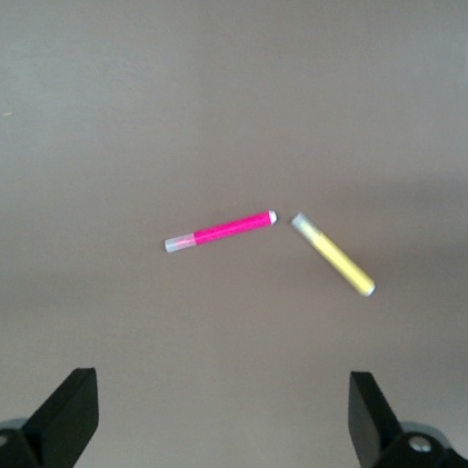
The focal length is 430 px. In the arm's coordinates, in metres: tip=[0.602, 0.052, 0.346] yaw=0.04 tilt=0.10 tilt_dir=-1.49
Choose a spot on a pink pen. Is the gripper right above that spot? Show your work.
Pink pen: at (220, 229)
Where the gripper would land: (242, 213)
Error right in the image ≈ -0.026 m
Error up in the image ≈ -0.017 m
Image right, in the arm's axes = (cos(yaw), sin(yaw)) = (cos(0.04), sin(0.04)) = (0.999, 0.040)
Image up, in the arm's axes = (-sin(yaw), cos(yaw)) = (-0.040, 0.999)
Move = error right × image right + error up × image up = -0.026 × (0.999, 0.040) + (-0.017) × (-0.040, 0.999) = (-0.025, -0.018) m
Target = tip + move = (0.602, 0.052) + (-0.025, -0.018) = (0.577, 0.034) m
Length of the move = √((-0.025)² + (-0.018)²) = 0.031 m
Lined up (within 0.02 m)? 0.031 ≥ 0.02, so no
